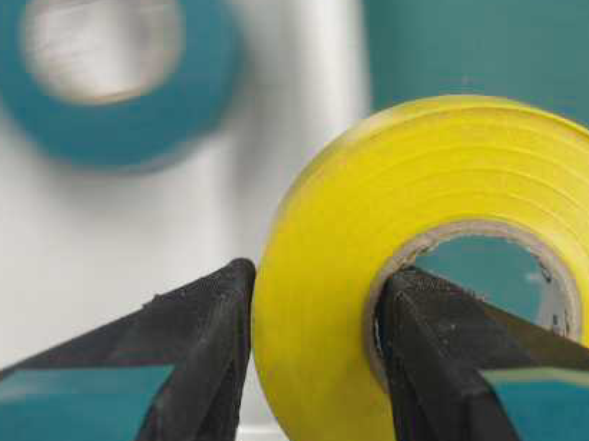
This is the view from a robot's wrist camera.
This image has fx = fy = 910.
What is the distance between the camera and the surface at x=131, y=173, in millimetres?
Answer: ~255mm
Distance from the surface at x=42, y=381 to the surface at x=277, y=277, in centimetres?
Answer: ~6.5cm
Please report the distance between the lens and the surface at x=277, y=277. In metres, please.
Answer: ~0.148m
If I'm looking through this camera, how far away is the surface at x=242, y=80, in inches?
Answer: ~9.9in
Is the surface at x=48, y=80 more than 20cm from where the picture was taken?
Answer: Yes
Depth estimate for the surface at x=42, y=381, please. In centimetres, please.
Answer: ~8.7cm
